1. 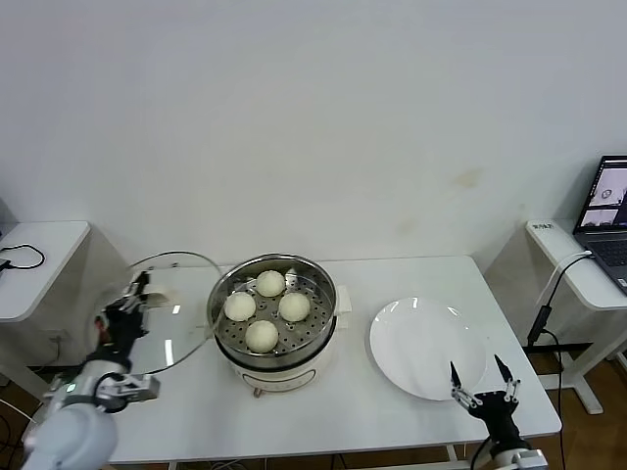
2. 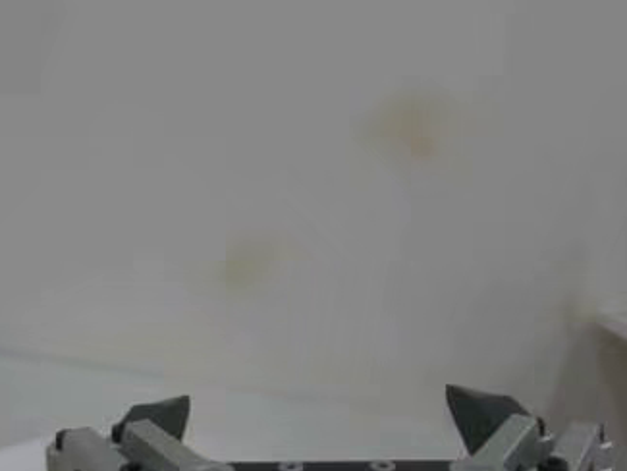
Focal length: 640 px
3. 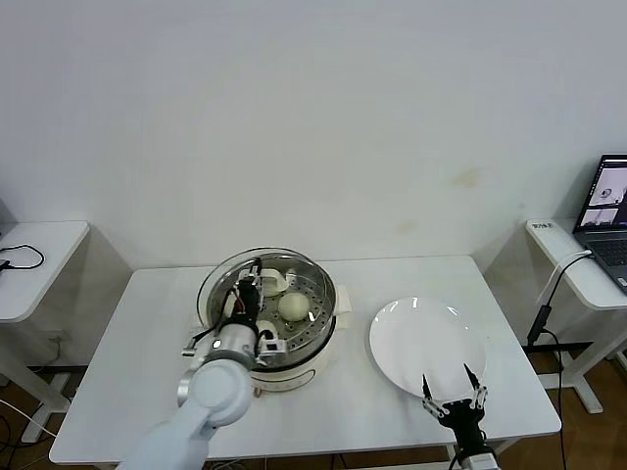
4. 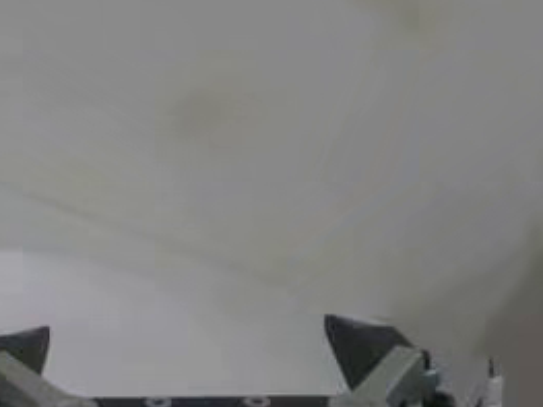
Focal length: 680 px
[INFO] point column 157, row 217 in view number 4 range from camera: 705 millimeters.
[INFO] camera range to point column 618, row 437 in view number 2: 740 millimeters.
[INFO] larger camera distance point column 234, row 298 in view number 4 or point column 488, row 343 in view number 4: Point column 488, row 343 in view number 4.
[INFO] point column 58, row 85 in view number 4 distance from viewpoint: 663 millimeters.
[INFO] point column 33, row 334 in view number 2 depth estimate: 695 millimeters.
